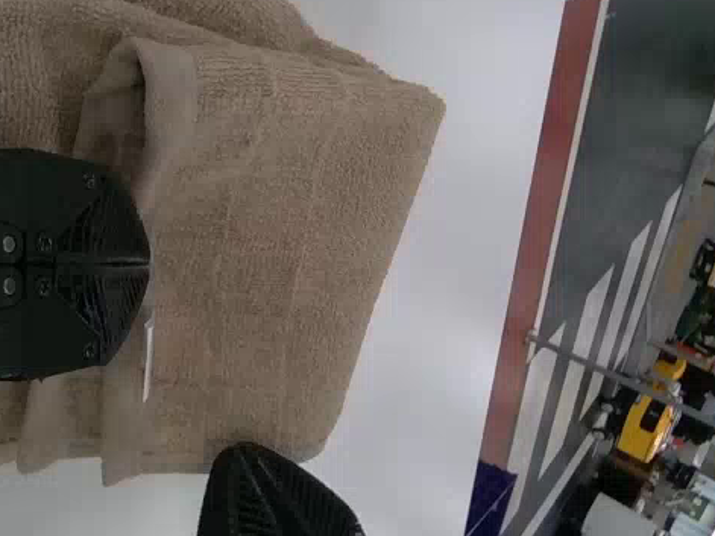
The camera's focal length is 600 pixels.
Prompt: Can you tell how far the spot at (x=485, y=501) is from the camera? Tell me briefly.
Response: About 2.20 m.

Prompt: Which one is less deep in the scene, the spot at (x=427, y=504) or the spot at (x=305, y=44)? Tell me briefly.
Response: The spot at (x=305, y=44).

Prompt: distance between the spot at (x=305, y=44) and the spot at (x=427, y=504)? Tell me briefly.
Response: Somewhere around 0.55 m.

Prompt: Compare the depth of the spot at (x=614, y=187) and the spot at (x=656, y=204); which is closer to the camera? Answer in a sentence.
Response: The spot at (x=614, y=187) is nearer the lens.

Prompt: So which is further, the spot at (x=664, y=138) or the spot at (x=612, y=94)? Answer in a sentence.
Response: It would be the spot at (x=664, y=138).

Prompt: Roughly how far is the spot at (x=614, y=187) from the spot at (x=485, y=501) in the actual scene? Answer in a sentence.
Response: I get 2.61 m.

